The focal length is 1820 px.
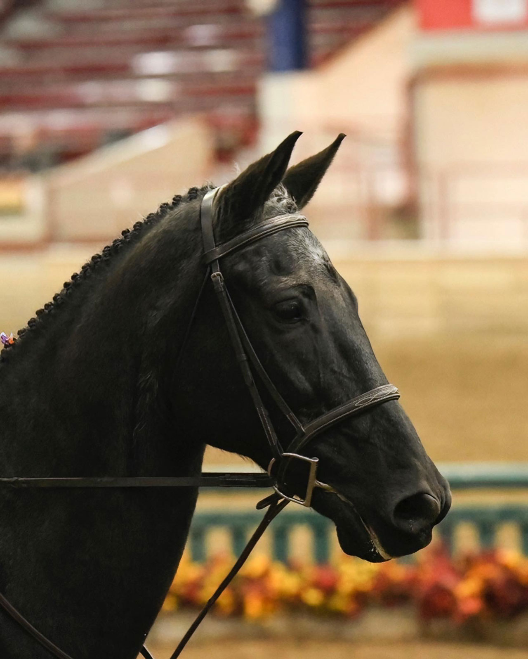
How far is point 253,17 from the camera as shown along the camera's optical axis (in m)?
47.0

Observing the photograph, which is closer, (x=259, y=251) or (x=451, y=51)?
(x=259, y=251)

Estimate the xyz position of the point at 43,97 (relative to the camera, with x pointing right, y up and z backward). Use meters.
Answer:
(-6.52, 6.84, -53.78)

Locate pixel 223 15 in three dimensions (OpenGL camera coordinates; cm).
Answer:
(-107, 834, -4837)

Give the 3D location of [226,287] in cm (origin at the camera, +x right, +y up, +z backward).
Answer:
(-8, 9, -374)

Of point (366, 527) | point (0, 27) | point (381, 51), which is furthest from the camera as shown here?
point (0, 27)

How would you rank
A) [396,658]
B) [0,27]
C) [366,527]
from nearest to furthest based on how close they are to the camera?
[366,527], [396,658], [0,27]

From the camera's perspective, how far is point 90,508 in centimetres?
381

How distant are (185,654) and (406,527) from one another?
273 inches

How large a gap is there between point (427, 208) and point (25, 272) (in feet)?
18.0

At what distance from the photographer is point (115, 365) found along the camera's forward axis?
3848 mm

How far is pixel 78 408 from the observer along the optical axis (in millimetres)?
3855

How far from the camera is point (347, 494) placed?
11.8ft

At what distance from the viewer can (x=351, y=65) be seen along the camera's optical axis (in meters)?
36.5

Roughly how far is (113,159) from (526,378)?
38.8 feet

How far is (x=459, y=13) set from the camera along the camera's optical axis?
26.0 meters

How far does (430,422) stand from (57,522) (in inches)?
615

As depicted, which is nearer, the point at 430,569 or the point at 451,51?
the point at 430,569

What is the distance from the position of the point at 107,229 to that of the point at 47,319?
2037 centimetres

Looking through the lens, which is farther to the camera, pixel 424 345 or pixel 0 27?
pixel 0 27

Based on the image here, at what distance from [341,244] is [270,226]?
725 inches

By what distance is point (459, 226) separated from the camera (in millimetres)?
24609

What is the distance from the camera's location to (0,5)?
4653 cm
